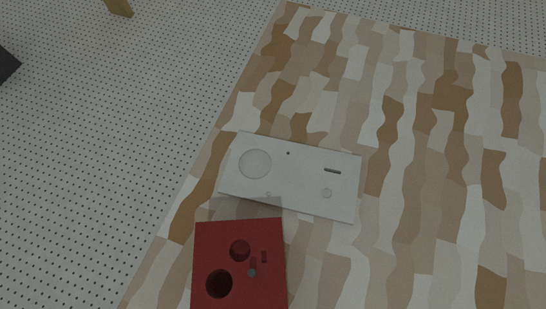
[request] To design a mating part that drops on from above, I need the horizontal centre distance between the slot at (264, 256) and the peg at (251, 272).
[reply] 0.8 inches
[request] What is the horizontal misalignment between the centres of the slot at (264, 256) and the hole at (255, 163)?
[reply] 5.6 inches
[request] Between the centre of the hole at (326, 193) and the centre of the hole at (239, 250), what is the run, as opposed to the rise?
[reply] 5.7 inches
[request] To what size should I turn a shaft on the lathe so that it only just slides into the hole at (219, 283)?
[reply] 1.2 inches
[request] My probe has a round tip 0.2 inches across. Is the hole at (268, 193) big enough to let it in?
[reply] Yes
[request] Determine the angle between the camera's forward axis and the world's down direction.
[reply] 25 deg
